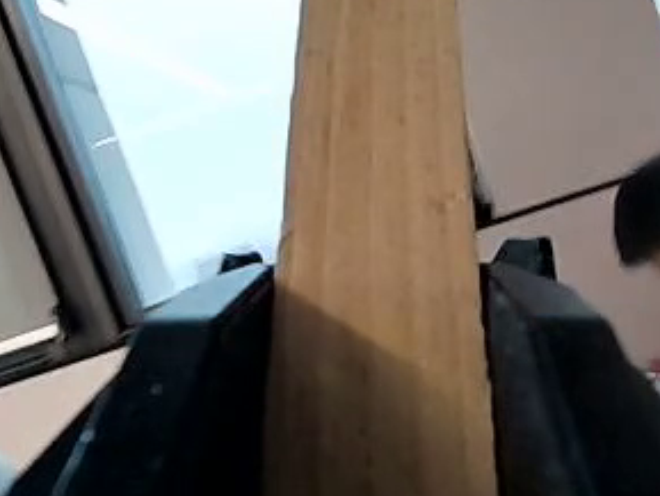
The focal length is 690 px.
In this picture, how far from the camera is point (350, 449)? 8.0 cm.
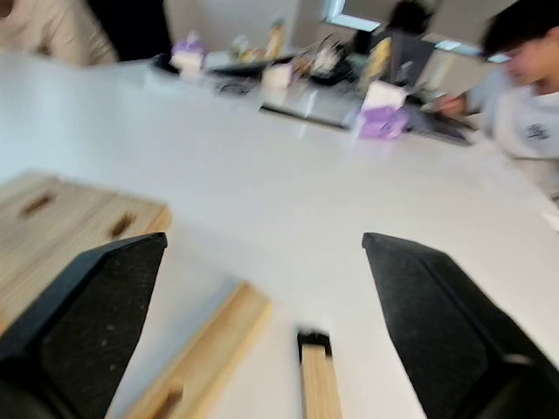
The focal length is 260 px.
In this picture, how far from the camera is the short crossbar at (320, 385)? 16.5 cm.
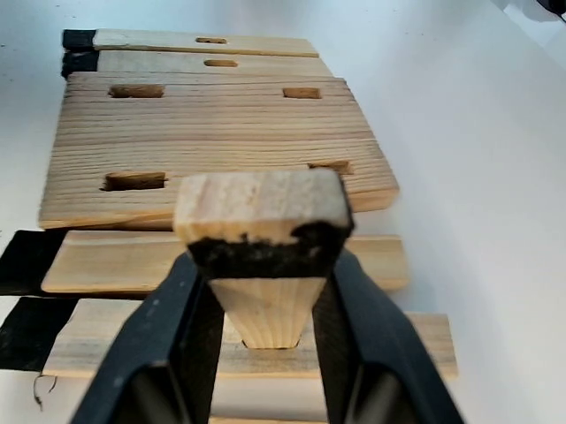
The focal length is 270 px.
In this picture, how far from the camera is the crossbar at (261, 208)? 5.3 cm.
